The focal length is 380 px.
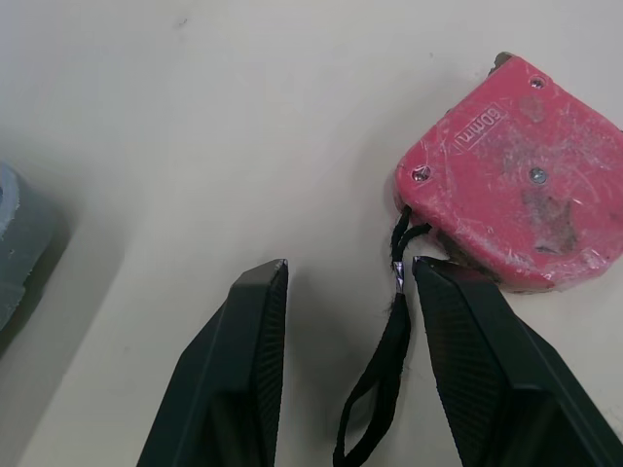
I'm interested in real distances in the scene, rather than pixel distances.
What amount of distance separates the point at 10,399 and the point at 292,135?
10.7 centimetres

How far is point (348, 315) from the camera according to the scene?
0.336ft

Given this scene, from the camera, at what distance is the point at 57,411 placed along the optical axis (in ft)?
0.315

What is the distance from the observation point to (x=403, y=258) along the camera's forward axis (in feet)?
0.356

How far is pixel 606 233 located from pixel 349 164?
0.230 ft

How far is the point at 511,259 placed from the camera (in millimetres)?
91

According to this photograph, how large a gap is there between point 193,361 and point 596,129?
0.116 metres

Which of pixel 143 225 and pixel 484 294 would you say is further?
pixel 143 225

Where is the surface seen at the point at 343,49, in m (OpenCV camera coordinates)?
(0.010, -0.068, 0.138)

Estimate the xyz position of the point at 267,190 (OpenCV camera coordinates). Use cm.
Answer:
(-1.5, -1.4, 11.8)

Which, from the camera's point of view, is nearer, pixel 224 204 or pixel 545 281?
pixel 545 281

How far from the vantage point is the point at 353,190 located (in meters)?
0.117

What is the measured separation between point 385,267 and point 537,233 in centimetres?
3.9

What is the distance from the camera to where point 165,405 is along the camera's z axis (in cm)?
6.0

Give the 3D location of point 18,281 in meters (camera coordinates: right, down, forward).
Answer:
(-0.079, 0.012, 0.100)

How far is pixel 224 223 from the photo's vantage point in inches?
4.49

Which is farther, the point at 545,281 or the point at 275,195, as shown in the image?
the point at 275,195

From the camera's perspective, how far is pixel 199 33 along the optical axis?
0.472 feet

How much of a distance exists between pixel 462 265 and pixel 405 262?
1.5cm

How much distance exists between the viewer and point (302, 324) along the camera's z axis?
0.102m
